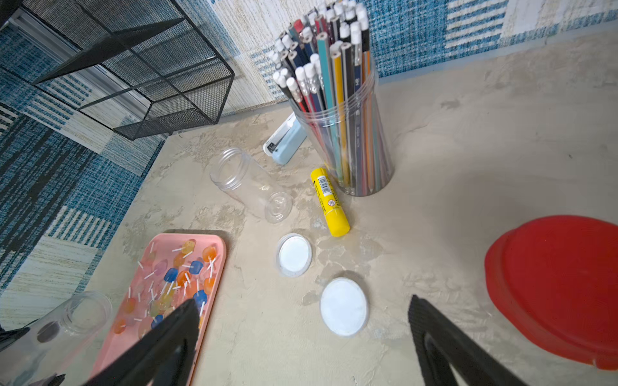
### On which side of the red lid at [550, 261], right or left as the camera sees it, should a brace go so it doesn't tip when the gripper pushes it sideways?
Right

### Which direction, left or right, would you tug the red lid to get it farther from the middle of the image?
Right

